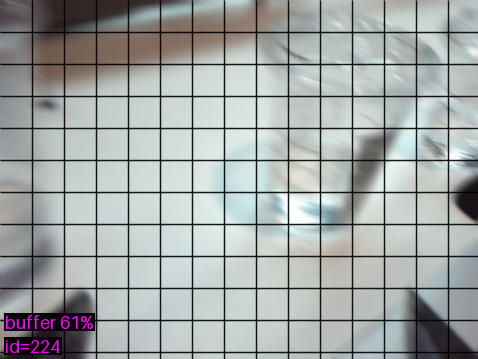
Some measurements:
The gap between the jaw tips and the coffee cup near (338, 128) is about 4.9 in.
